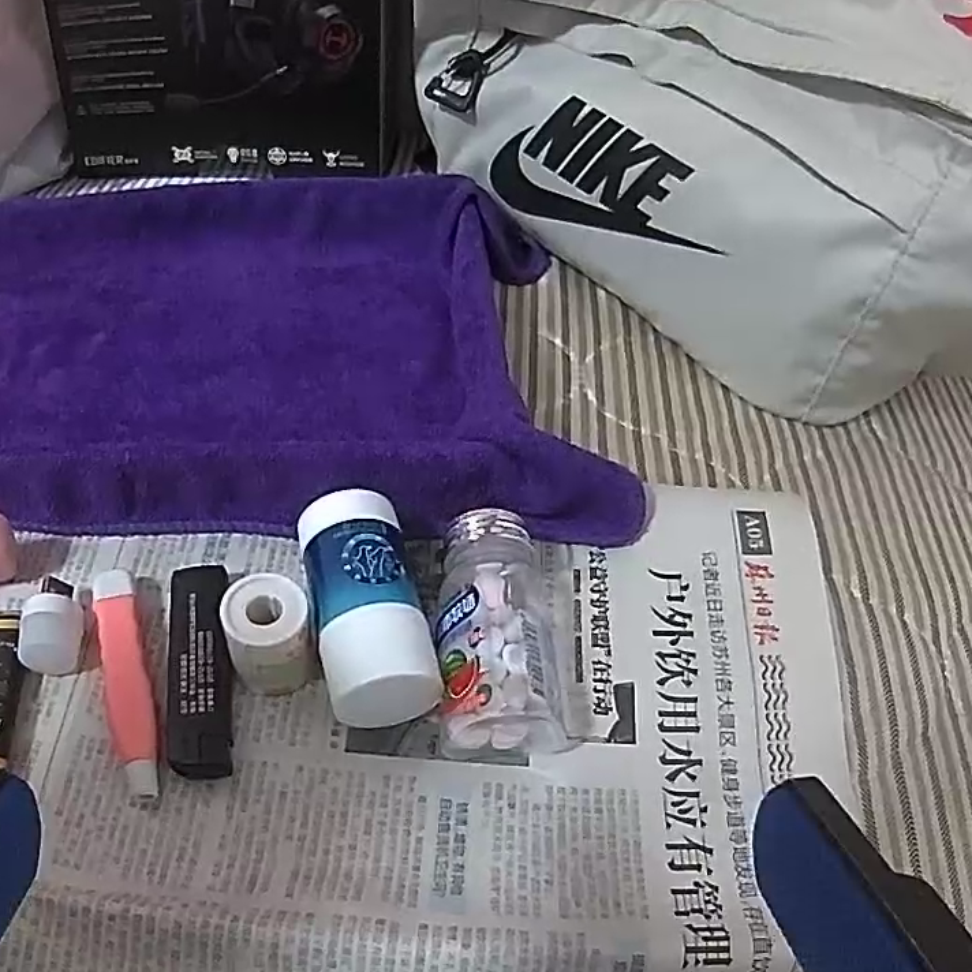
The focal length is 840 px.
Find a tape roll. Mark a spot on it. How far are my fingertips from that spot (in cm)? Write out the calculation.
Where the fingertips would meet: at (406, 769), depth ≈ 12.9 cm
Tape roll: at (262, 610), depth ≈ 27.3 cm
Ahead = object depth - fingertip depth = 27.3 - 12.9 = 14.4 cm
Right of the fingertips ≈ -4.6 cm
Down from the fingertips ≈ -1.3 cm
Distance = sqrt(ahead^2 + right^2 + down^2) = sqrt(14.4^2 + (-4.6)^2 + (-1.3)^2) = 15.2 cm
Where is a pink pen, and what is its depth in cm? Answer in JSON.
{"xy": [134, 733], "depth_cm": 25.6}
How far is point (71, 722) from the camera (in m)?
0.268
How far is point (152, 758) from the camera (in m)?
0.252
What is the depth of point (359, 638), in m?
0.254
